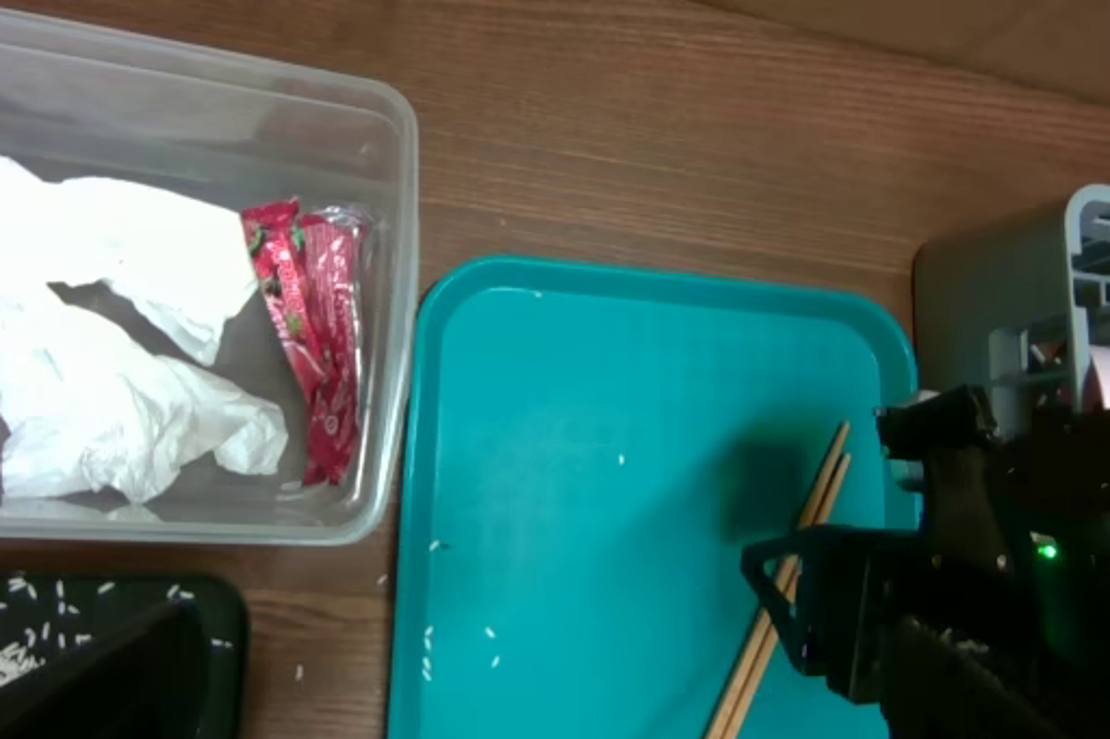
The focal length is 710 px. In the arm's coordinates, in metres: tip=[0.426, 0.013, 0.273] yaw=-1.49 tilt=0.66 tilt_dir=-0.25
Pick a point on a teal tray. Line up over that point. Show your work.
Teal tray: at (636, 397)
Where the gripper would land: (413, 543)
Offset right in the picture ≈ 0.120 m
Offset up in the picture ≈ 0.080 m
Picture right, in the arm's axes = (cos(yaw), sin(yaw)) = (cos(-1.49), sin(-1.49)) = (0.081, -0.997)
Picture up, in the arm's axes = (-sin(yaw), cos(yaw)) = (0.997, 0.081)
Move = offset right · picture right + offset up · picture up = 0.120 · (0.081, -0.997) + 0.080 · (0.997, 0.081) = (0.089, -0.113) m
Target = tip + move = (0.426, 0.013) + (0.089, -0.113) = (0.515, -0.100) m
Length of the move = √(0.089² + (-0.113)²) = 0.144 m
Already lined up (within 0.02 m)? 0.144 ≥ 0.02, so no
